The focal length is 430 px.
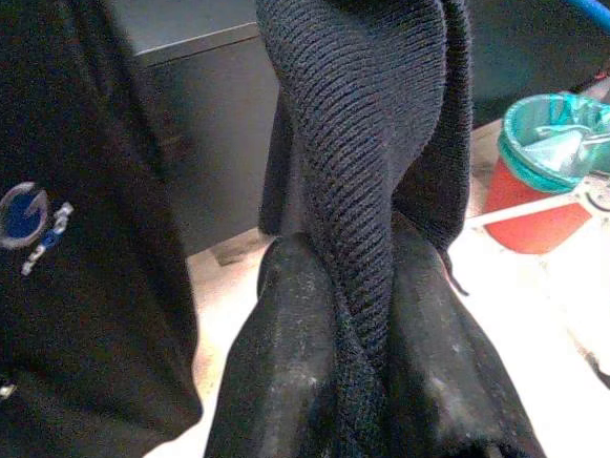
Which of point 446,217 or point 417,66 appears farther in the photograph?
point 446,217

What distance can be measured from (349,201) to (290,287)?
1.6cm

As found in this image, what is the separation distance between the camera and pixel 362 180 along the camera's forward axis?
2.62 inches

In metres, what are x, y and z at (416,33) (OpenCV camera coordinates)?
(0.020, -0.034, 0.074)

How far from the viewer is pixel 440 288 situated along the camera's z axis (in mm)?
66

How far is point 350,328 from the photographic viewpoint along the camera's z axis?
66 millimetres

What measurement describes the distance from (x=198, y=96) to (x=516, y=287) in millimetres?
794

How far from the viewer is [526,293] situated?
0.926 m

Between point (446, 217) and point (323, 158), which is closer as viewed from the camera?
point (323, 158)

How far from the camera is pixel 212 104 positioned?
49.6 centimetres

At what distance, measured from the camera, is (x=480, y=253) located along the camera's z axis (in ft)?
3.252

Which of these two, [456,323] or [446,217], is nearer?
[456,323]

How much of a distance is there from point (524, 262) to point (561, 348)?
20.3 centimetres

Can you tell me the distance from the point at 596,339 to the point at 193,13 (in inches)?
36.38

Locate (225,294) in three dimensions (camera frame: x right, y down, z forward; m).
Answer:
(-0.168, 0.138, 0.915)

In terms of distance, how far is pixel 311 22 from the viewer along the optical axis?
0.070 metres

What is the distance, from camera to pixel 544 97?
0.861m
